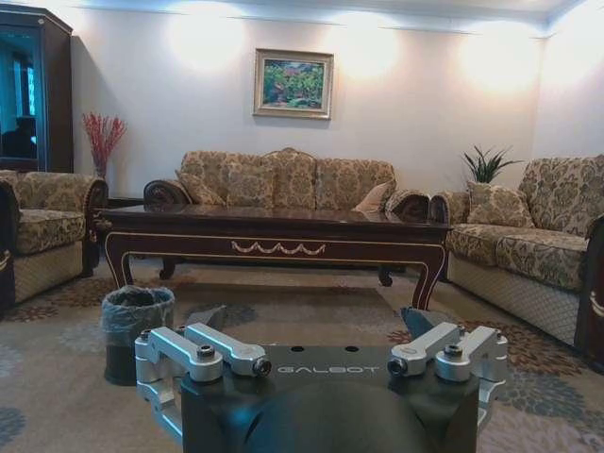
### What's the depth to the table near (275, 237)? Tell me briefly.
From the lens, the table near (275, 237) is about 181.3 centimeters away.

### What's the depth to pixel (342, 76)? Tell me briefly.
From the lens, pixel (342, 76) is about 376.1 centimeters away.

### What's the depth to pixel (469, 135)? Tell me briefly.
From the lens, pixel (469, 135) is about 387.2 centimeters away.

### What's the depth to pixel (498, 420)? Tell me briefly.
From the lens, pixel (498, 420) is about 107.1 centimeters away.

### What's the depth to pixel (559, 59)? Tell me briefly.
From the lens, pixel (559, 59) is about 362.0 centimeters away.

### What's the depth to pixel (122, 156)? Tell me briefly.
From the lens, pixel (122, 156) is about 374.4 centimeters away.

